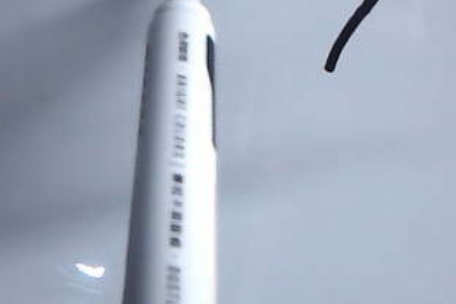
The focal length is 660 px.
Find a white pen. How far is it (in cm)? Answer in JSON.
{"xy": [169, 297], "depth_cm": 9.9}
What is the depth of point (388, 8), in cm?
16.7
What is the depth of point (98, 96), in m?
0.210
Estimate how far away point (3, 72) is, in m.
0.213
